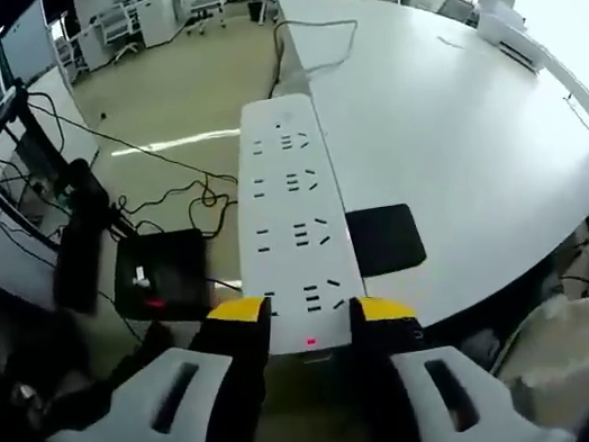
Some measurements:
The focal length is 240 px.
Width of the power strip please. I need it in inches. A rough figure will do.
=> 3
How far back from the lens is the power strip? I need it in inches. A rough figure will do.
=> 6
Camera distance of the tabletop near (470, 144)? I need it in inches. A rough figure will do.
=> 9
